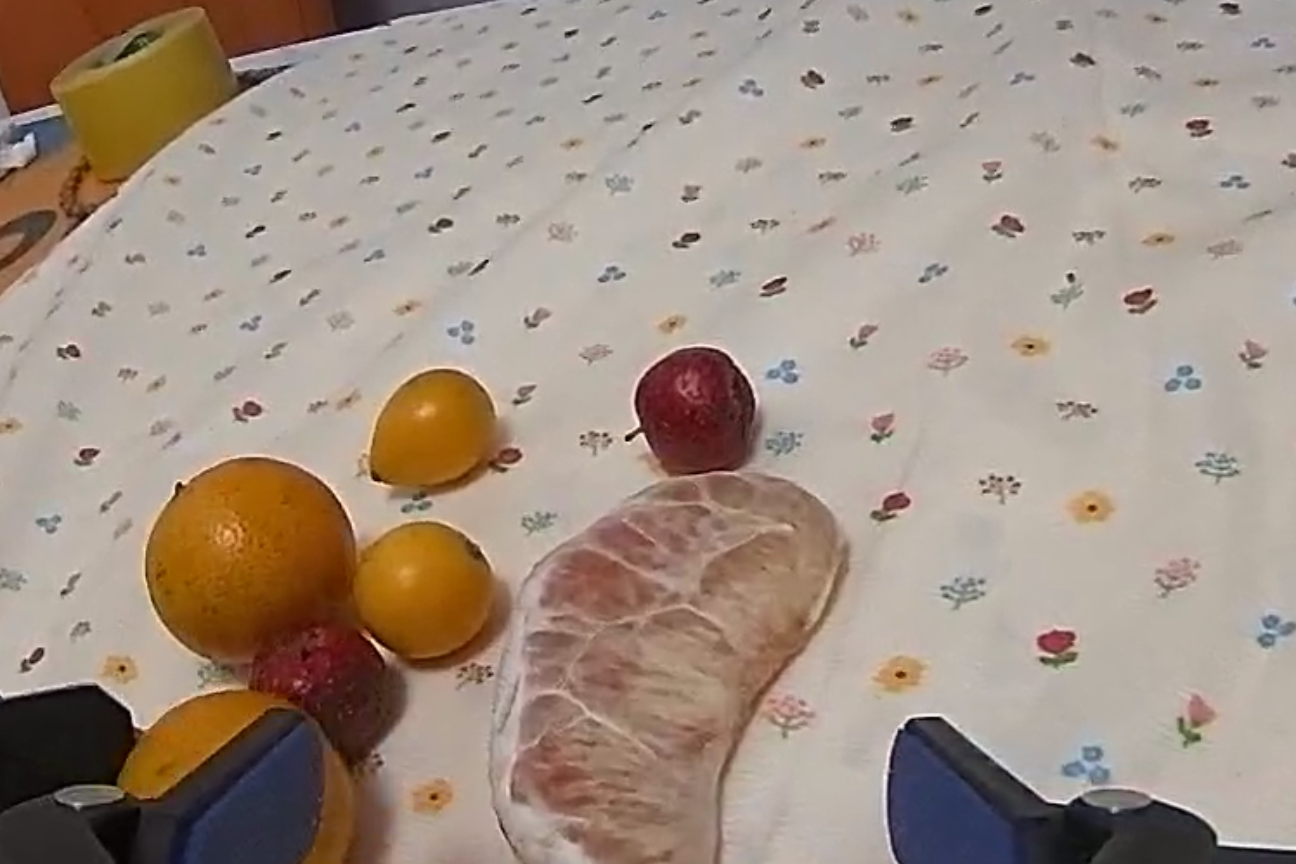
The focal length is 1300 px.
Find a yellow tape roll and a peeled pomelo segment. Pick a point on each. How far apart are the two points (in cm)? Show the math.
Yellow tape roll: at (136, 92), depth ≈ 52.9 cm
Peeled pomelo segment: at (655, 624), depth ≈ 20.7 cm
Gap across the image ≈ 27.8 cm
Depth gap = 52.9 − 20.7 = 32.2 cm
Straight-line distance = √(gap across the image² + depth gap²) = √(27.8² + 32.2²) = 42.5 cm
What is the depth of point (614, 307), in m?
0.32
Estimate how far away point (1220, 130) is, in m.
0.30
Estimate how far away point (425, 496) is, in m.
0.28
